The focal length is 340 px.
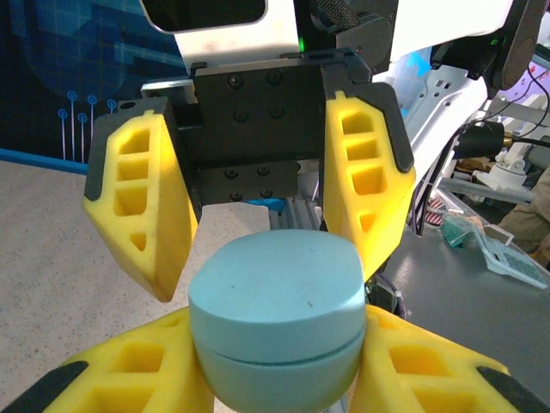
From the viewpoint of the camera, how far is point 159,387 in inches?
2.47

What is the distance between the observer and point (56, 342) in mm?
329

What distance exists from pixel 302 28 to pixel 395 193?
0.156 metres

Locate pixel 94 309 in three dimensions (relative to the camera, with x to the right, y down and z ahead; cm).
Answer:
(-20.4, 11.7, 37.5)

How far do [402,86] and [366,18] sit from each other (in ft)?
1.695

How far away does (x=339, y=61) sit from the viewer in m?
0.136

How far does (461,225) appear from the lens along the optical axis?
754 mm

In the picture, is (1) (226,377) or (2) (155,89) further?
(2) (155,89)

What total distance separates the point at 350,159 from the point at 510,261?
0.743 m

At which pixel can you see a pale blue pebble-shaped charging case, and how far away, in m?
[275, 292], 0.065 m

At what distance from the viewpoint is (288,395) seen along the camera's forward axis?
0.065 meters

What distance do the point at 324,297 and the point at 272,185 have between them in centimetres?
11.0

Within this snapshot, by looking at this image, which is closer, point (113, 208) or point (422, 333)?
point (422, 333)

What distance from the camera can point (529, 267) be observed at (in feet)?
2.275

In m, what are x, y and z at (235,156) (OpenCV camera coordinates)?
(-0.019, -0.024, 0.160)

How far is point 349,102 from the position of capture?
119 mm

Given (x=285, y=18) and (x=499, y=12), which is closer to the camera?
(x=285, y=18)

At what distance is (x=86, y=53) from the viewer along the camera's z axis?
603 mm
